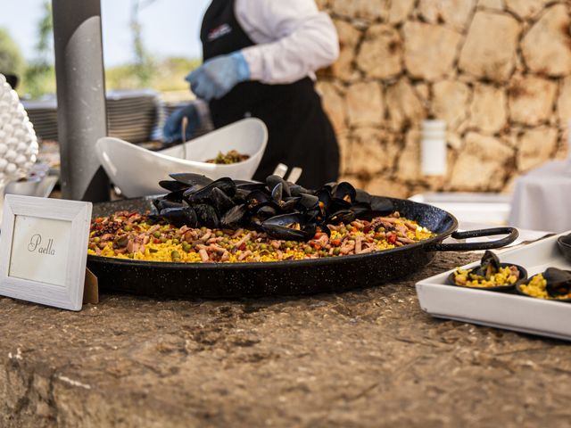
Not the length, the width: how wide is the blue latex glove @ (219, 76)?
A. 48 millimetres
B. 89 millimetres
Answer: B
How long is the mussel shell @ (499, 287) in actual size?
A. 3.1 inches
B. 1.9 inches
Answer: A
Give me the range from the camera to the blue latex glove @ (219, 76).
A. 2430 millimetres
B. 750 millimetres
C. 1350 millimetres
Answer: A
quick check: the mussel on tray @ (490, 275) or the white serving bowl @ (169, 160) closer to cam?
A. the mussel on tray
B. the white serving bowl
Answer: A
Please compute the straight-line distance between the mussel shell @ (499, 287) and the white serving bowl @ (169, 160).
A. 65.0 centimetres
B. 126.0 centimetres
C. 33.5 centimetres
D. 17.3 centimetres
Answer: A
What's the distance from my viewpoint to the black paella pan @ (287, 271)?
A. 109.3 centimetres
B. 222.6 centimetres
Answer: A
